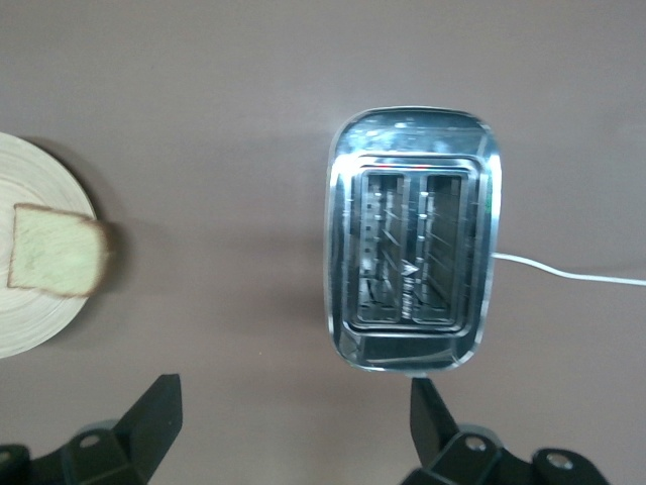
Input: How much distance lies between the toaster near column 412, row 268 and the point at column 621, row 379, point to point? I need it in mm. Answer in JSON.
Output: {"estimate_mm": 447}
Input: Find the depth of the point at column 356, row 19. I need it in mm. Answer in JSON.
Output: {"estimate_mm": 494}
Input: What's the length of the vector from the point at column 356, row 19 to the point at column 329, row 441? I need it in mm. Answer in JSON.
Output: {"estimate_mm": 598}
Input: Which has the larger distance to the camera, the point at column 621, row 379 or the toaster near column 412, row 268? Answer in JSON.
Output: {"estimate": "point at column 621, row 379"}
Input: From where this photo was taken, how far away is the point at column 116, row 194? I need it in mm. Answer in JSON.
Output: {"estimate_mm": 542}
Input: Estimate the distance from the camera to the point at column 323, row 152. I need it in mm. Answer in JSON.
Output: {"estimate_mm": 523}
Input: Give me the range from the camera to the point at column 251, row 69. I need it in mm. Answer in JSON.
Output: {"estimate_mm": 507}
